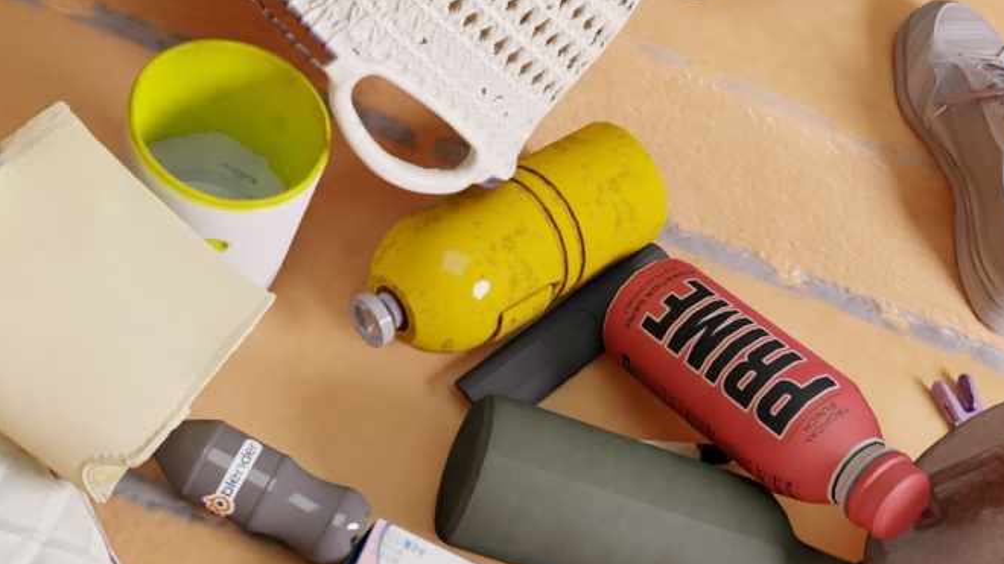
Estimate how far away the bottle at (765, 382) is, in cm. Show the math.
Edges: (617, 291), (918, 516)
Real size: about 17.5 cm
Size in pixels = sqrt((918 - 617)^2 + (516 - 291)^2) = 376 px
Focal length: about 1400 px
Distance from the camera = focal length * real size / size in pixels = 1400 * 17.5 / 376 = 65.2 cm
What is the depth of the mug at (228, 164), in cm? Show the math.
Edges: (142, 69), (304, 217)
Real size: about 9.6 cm
Size in pixels = sqrt((304 - 142)^2 + (217 - 69)^2) = 219 px
Distance from the camera = focal length * real size / size in pixels = 1400 * 9.6 / 219 = 61.4 cm
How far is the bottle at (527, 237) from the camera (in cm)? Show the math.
Edges: (355, 329), (659, 173)
Real size: about 16.5 cm
Size in pixels = sqrt((659 - 355)^2 + (329 - 173)^2) = 342 px
Distance from the camera = focal length * real size / size in pixels = 1400 * 16.5 / 342 = 67.5 cm
